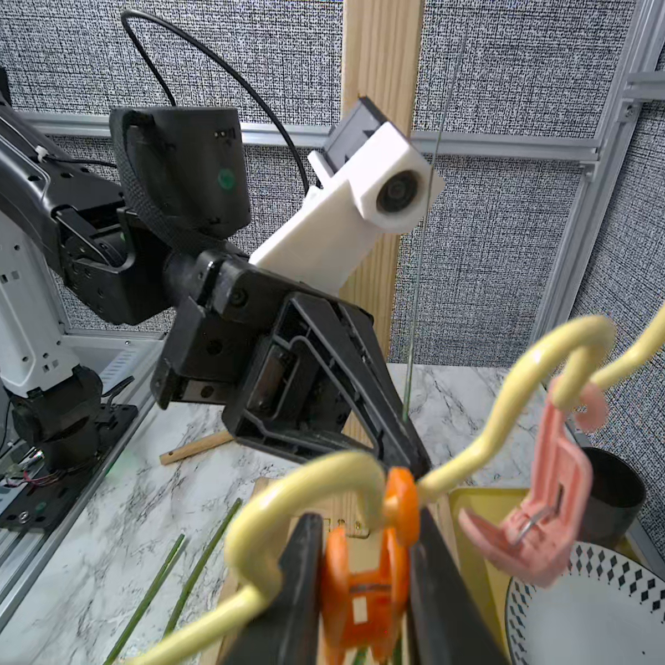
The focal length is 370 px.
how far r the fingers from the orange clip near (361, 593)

Right now, the orange clip near (361, 593) is 21 millimetres from the gripper tips.

